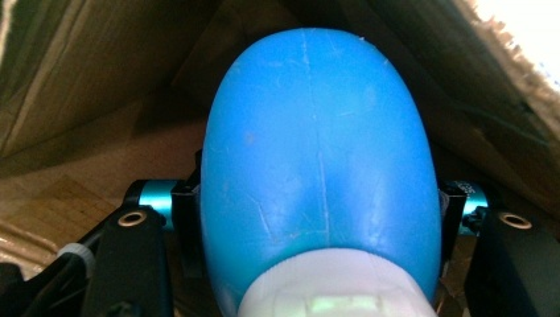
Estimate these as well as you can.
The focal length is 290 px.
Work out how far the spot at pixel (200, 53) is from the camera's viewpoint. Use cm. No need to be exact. About 20 centimetres
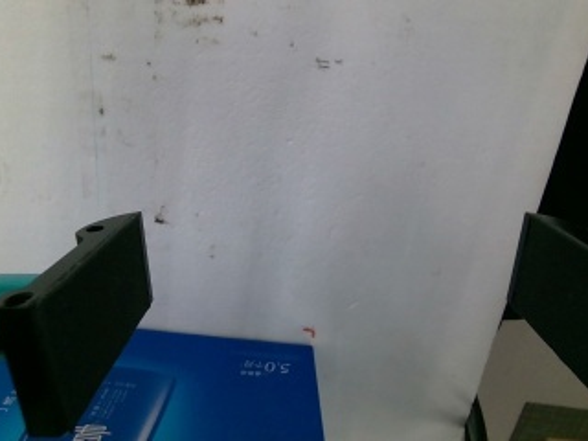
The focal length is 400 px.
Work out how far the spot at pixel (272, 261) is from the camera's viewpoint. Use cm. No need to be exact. About 28 centimetres
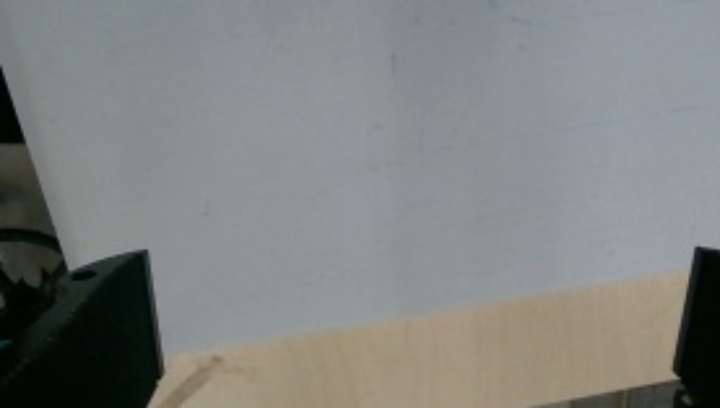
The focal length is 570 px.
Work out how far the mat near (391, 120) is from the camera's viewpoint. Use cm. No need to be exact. About 39 centimetres
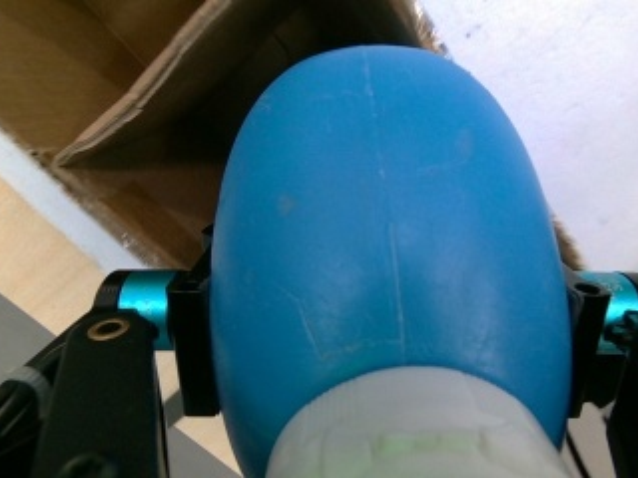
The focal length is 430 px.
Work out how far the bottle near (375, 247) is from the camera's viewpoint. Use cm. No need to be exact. About 7 centimetres
